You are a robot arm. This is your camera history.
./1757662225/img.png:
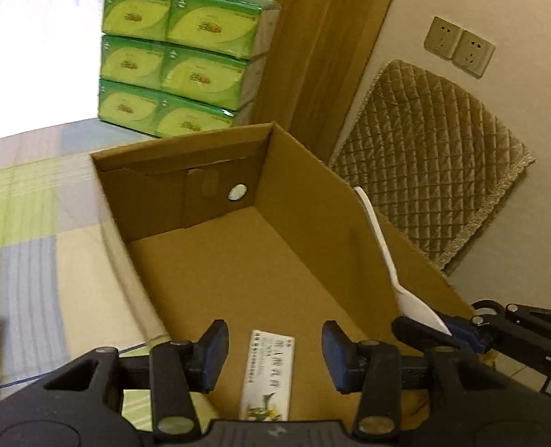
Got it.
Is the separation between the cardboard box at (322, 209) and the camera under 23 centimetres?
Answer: No.
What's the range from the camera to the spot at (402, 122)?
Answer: 73 centimetres.
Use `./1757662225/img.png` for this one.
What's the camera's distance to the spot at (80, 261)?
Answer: 34 centimetres.
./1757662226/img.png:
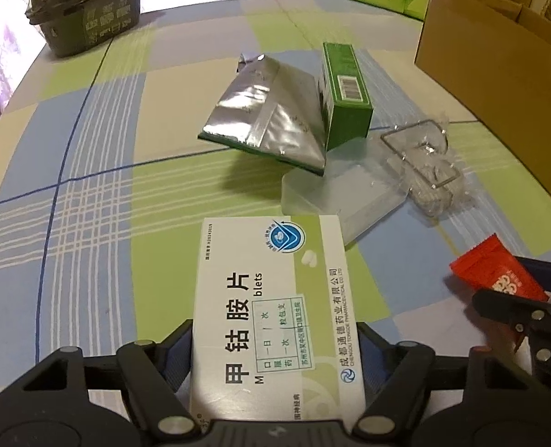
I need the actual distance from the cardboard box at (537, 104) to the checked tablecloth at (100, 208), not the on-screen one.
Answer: 40 centimetres.
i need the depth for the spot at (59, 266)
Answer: 20 centimetres.
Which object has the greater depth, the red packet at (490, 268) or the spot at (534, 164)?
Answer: The spot at (534, 164).
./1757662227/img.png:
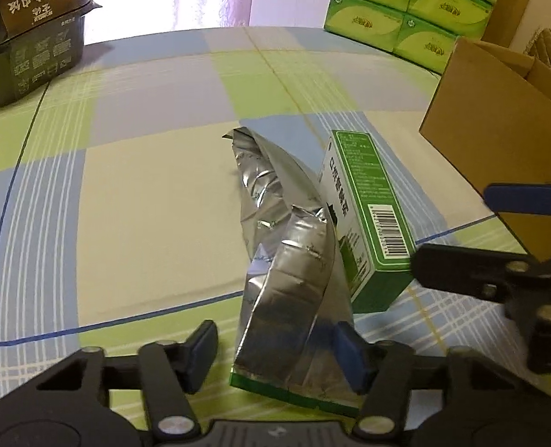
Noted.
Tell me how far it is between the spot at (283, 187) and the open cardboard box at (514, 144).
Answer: 23 centimetres.
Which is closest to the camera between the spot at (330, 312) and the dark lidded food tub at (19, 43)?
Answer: The spot at (330, 312).
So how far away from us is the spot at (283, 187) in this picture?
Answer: 17 centimetres.
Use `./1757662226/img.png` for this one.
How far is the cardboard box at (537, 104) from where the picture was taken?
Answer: 25 centimetres.
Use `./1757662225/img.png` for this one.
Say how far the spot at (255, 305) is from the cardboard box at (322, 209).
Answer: 12 centimetres.
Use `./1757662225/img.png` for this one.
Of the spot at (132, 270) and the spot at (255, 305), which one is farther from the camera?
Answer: The spot at (255, 305).
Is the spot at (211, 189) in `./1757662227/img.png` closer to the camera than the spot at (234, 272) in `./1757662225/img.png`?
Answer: Yes.
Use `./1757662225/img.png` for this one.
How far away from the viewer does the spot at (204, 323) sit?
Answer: 32 centimetres.
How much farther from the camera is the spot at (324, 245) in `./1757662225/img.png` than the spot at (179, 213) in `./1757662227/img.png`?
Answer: 14 centimetres.
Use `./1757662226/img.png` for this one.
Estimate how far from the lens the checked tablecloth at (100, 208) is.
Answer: 24 centimetres.
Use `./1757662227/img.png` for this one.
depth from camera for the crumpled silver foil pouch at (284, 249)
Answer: 15 centimetres.
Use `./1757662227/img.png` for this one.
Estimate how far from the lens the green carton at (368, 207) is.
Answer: 19 centimetres.
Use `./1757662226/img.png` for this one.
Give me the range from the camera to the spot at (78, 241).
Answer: 22 centimetres.
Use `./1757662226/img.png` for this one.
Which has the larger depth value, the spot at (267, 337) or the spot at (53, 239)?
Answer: The spot at (53, 239).
